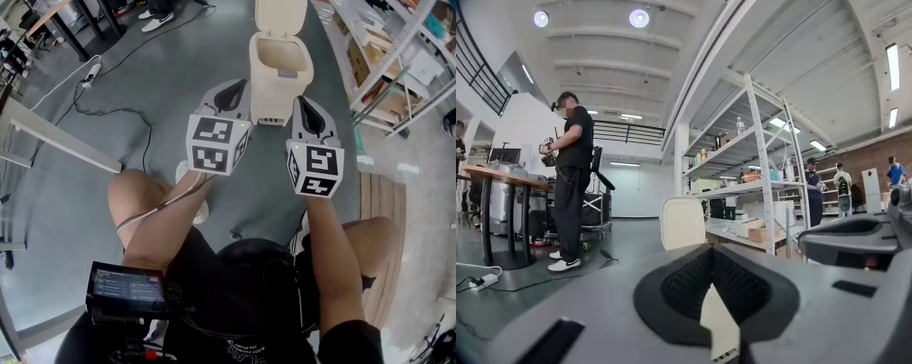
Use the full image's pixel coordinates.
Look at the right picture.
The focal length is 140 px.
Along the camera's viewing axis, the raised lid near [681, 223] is 55cm out.
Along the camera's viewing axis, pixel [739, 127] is 107cm out.
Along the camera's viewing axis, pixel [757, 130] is 83cm out.
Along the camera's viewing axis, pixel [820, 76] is 116cm out.
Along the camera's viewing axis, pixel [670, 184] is 485cm out.
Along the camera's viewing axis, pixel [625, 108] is 592cm out.
